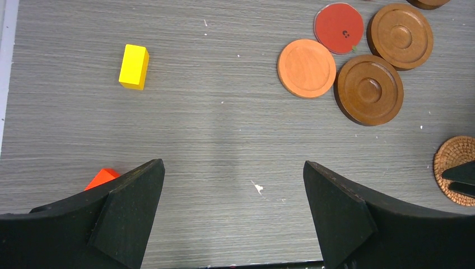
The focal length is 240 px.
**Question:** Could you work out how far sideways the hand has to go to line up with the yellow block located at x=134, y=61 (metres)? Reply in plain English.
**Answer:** Taken left-right from the claw, the yellow block located at x=134, y=61 is located 0.126 metres to the left.

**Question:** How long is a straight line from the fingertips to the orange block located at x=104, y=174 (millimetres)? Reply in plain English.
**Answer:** Distance from the claw tips to the orange block located at x=104, y=174 is estimated at 205 millimetres.

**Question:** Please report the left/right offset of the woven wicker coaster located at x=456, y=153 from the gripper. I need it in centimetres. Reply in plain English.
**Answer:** The arm's lateral step to align the jaws with the woven wicker coaster located at x=456, y=153 is 34.7 centimetres to the right.

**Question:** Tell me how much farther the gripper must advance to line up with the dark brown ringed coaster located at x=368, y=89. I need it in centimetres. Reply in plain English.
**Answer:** For the fingertips to be even with the dark brown ringed coaster located at x=368, y=89, the arm must advance 20.6 centimetres.

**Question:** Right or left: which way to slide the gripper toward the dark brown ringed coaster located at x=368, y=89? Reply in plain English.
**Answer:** Measured against the claw, the dark brown ringed coaster located at x=368, y=89 lies right.

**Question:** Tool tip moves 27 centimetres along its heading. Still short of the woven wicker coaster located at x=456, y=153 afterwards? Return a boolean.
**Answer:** false

